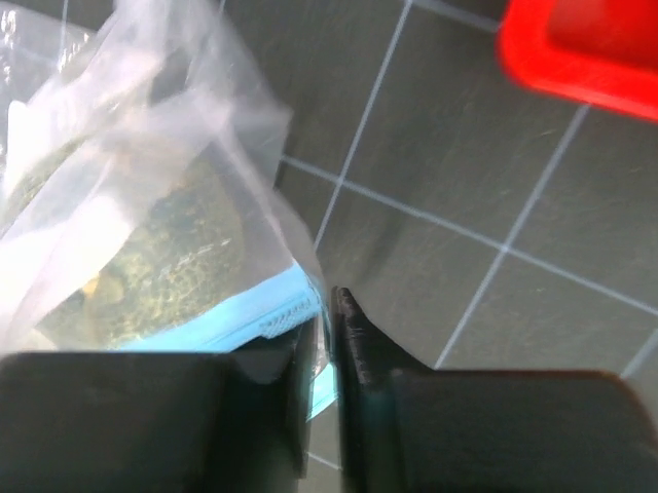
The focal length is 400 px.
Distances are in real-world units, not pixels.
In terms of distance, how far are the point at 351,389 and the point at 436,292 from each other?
0.20 m

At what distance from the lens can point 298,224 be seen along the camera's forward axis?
267 millimetres

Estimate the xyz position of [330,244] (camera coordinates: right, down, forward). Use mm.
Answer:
(0, -1, 268)

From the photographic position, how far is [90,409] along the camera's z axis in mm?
32

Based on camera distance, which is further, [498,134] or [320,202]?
[320,202]

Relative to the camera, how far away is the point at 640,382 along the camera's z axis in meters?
0.25

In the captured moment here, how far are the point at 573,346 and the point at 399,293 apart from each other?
115mm

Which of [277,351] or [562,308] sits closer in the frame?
[277,351]

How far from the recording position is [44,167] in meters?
0.27

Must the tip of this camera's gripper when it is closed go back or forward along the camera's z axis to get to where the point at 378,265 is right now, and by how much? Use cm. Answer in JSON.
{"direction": "forward", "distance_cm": 11.6}

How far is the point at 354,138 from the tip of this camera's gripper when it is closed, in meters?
0.13

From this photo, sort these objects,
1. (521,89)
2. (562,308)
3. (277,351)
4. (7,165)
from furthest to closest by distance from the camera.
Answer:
(7,165) → (562,308) → (521,89) → (277,351)

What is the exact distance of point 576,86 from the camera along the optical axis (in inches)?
5.71

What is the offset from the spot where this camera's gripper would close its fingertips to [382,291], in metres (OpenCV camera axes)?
(0.038, 0.012, 0.120)

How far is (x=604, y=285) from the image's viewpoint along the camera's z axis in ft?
0.78

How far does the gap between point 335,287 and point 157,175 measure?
0.457 ft

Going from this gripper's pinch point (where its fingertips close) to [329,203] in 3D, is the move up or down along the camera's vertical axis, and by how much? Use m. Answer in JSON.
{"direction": "up", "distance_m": 0.045}

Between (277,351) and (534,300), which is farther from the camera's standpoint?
(534,300)

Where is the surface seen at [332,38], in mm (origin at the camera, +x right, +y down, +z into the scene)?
(1, -119, 230)

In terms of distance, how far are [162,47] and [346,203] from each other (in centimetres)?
15.2

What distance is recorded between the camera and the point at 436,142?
235mm

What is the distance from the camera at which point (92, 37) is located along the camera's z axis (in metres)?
0.26

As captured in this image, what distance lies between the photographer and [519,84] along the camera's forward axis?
8.54 inches

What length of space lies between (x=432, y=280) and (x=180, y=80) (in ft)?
0.68

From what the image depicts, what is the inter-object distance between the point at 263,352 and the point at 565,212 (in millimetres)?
216

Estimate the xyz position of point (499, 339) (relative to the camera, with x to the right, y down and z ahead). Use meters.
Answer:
(0.111, 0.061, 0.263)

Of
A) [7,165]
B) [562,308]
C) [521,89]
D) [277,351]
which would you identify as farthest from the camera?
[7,165]
